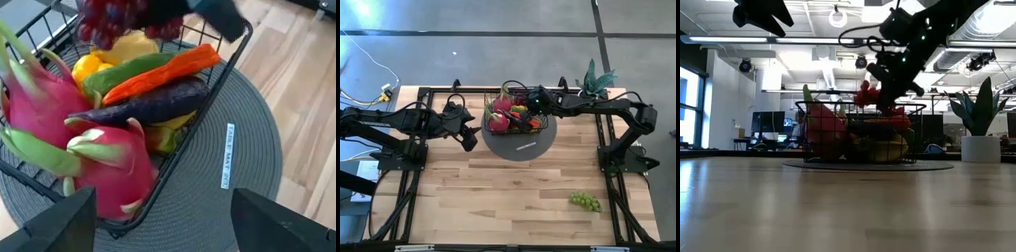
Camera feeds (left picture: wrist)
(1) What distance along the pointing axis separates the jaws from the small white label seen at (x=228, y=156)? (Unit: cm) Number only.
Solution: 28.2
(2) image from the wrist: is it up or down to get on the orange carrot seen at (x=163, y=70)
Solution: up
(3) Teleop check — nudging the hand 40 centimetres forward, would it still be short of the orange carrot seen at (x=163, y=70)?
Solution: no
